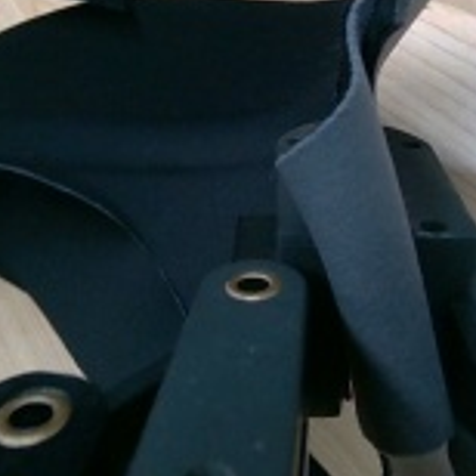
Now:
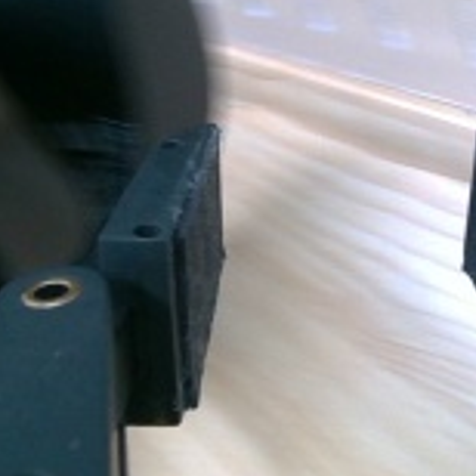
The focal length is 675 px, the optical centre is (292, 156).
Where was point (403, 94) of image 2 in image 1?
out of view
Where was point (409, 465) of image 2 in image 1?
out of view
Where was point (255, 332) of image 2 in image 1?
hidden
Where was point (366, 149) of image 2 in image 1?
out of view
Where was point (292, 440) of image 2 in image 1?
out of view
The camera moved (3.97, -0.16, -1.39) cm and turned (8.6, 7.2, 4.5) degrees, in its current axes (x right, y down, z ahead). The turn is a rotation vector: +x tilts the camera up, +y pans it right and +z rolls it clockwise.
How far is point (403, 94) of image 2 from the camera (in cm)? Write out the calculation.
In image 1: out of view, so can't triangulate
Depth by eye ≈ 27.3 cm
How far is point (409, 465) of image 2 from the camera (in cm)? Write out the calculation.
In image 1: out of view, so can't triangulate
Depth by eye ≈ 17.8 cm
